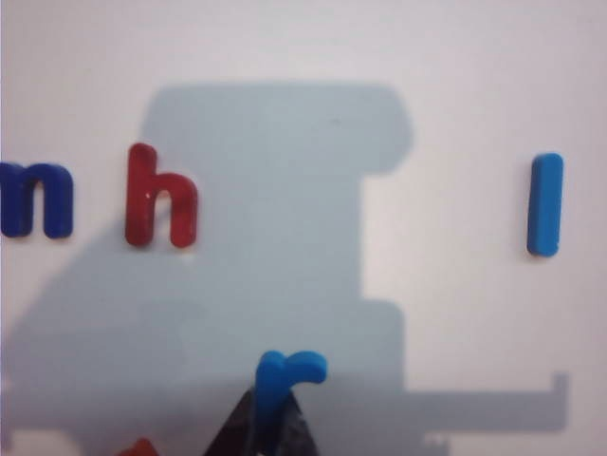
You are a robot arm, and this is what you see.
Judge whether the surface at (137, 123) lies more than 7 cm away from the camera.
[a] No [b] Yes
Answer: b
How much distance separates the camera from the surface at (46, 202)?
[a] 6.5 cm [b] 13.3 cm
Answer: b
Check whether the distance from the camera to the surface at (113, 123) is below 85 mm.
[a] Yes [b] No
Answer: b
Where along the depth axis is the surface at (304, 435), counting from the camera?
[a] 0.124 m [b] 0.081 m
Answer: b
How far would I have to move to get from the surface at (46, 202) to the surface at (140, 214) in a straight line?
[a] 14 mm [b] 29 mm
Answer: b
